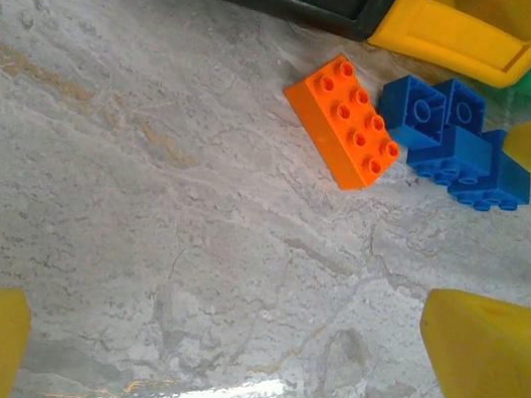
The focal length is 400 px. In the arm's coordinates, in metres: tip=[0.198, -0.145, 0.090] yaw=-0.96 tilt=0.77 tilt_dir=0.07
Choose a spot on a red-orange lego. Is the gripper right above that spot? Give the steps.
Red-orange lego: pixel (333, 108)
Spot straight below the gripper: (139, 281)
Error right in the picture ≈ 0.088 m
Error up in the picture ≈ 0.080 m
Picture right, in the arm's axes = (cos(yaw), sin(yaw)) = (cos(-0.96), sin(-0.96)) = (0.574, -0.819)
Picture up, in the arm's axes = (-sin(yaw), cos(yaw)) = (0.819, 0.574)
Move = error right × picture right + error up × picture up = 0.088 × (0.574, -0.819) + 0.080 × (0.819, 0.574) = (0.116, -0.026) m
Goal = tip + move = (0.198, -0.145) + (0.116, -0.026) = (0.314, -0.171) m
Length of the move = √(0.116² + (-0.026)²) = 0.119 m
Lined up (within 0.02 m)? 0.119 ≥ 0.02, so no
